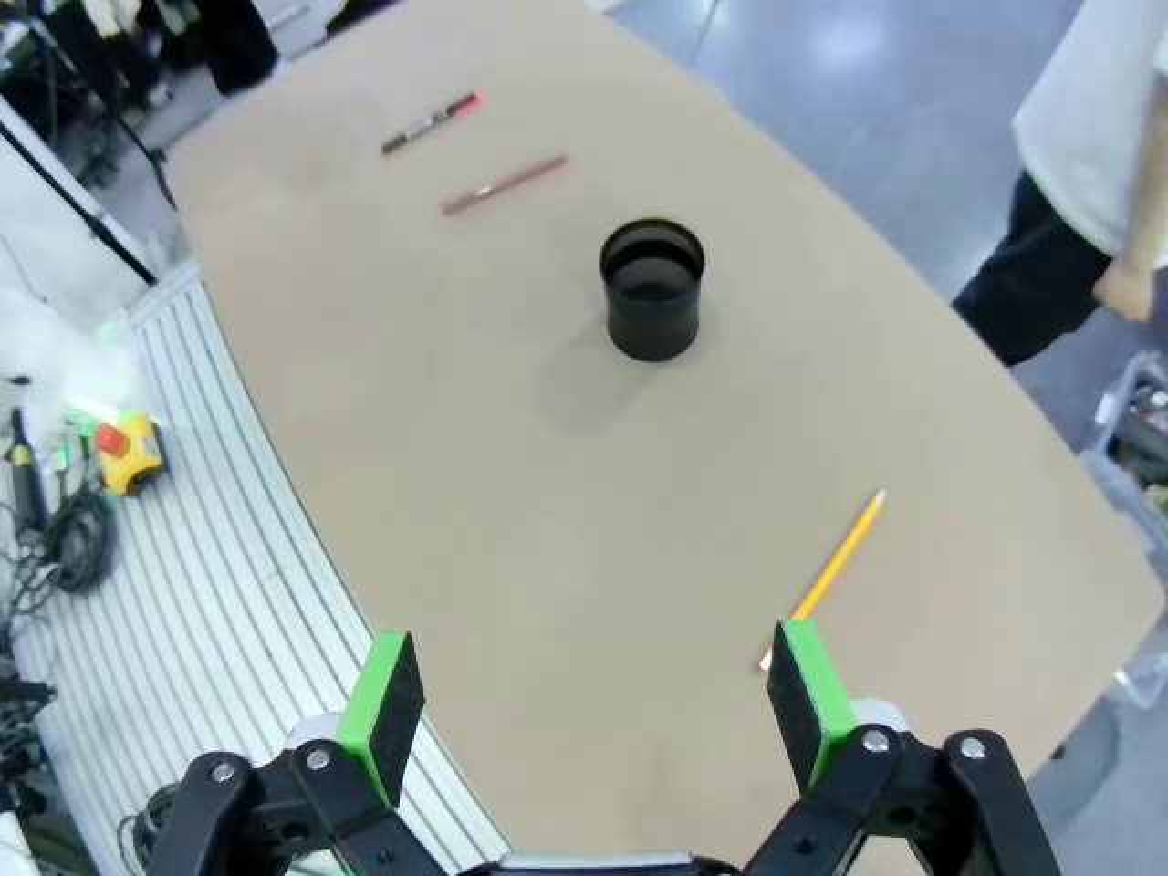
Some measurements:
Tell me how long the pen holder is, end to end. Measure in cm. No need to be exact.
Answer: Roughly 12 cm
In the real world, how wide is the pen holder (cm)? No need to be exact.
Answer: Roughly 7 cm
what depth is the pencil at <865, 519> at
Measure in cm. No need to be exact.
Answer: Roughly 51 cm
